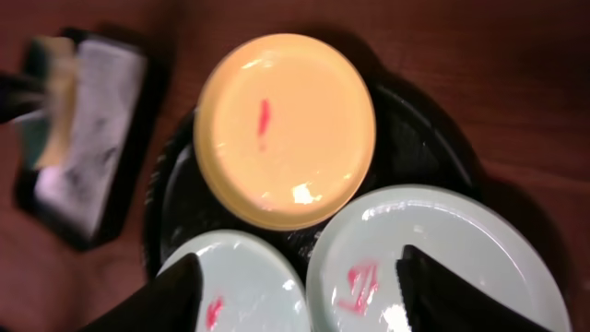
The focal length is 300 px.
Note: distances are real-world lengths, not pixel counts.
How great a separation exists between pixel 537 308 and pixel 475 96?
6.54 inches

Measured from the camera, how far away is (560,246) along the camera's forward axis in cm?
22.6

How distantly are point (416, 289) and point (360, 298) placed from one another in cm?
20.9

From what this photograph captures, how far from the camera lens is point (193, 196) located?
354 mm

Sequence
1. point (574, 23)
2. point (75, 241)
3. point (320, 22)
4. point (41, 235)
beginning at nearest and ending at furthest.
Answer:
point (574, 23), point (320, 22), point (75, 241), point (41, 235)

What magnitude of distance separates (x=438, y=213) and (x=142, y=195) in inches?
13.63

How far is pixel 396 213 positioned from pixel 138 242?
0.322 m

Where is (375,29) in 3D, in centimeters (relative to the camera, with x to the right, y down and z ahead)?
(8.0, -13.0, 28.6)

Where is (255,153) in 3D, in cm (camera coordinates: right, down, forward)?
(-3.8, -1.2, 31.2)

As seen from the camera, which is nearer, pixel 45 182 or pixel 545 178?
pixel 545 178

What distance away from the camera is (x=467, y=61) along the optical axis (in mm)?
255

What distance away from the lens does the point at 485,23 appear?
0.252m

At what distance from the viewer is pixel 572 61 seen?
0.752 ft

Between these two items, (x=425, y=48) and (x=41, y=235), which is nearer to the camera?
(x=425, y=48)

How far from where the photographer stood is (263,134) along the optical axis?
0.309m

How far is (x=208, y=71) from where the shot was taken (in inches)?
14.09

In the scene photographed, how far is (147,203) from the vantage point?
36.3cm
